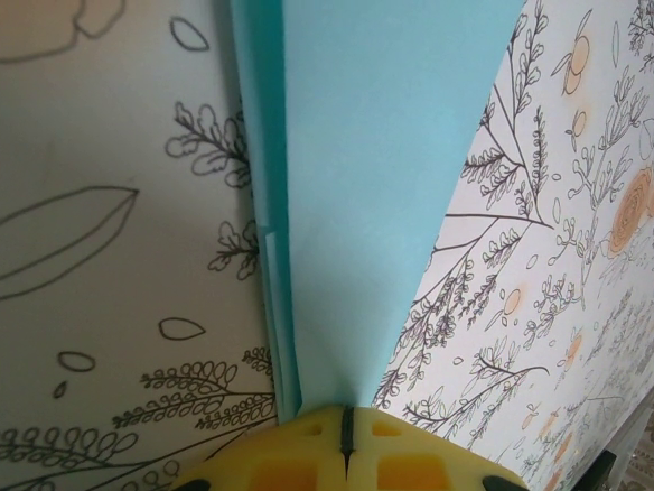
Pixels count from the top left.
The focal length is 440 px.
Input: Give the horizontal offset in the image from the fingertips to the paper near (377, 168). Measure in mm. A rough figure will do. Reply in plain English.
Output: To line the gripper up with the paper near (377, 168), it needs to move 5 mm right.
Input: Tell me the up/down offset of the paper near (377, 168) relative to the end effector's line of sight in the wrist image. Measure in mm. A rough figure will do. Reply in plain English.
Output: According to the wrist camera, the paper near (377, 168) sits relative to the claw's center line at 56 mm up.
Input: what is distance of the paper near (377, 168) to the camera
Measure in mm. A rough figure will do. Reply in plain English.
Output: In this image, the depth of the paper near (377, 168) is roughly 69 mm.
